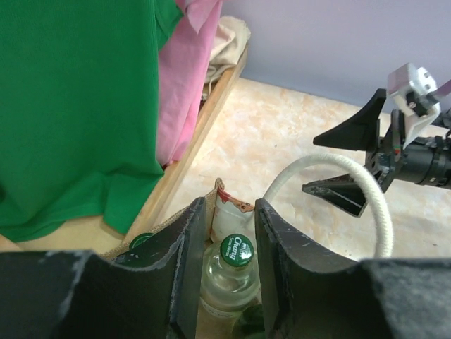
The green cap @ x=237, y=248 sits 8 centimetres from the gripper's fingertips.
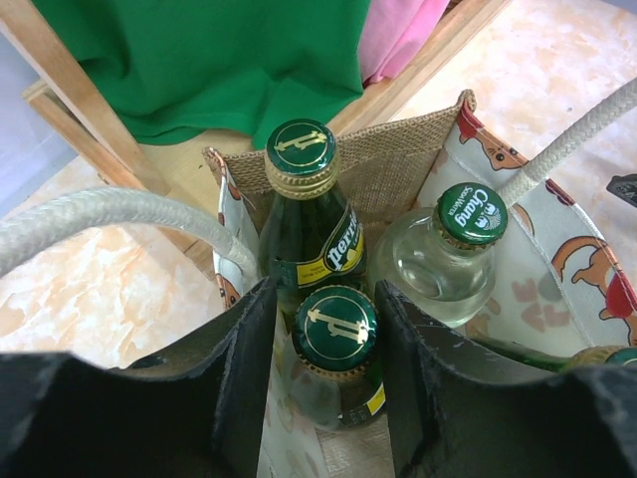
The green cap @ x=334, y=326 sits 4 centimetres from the gripper's fingertips.
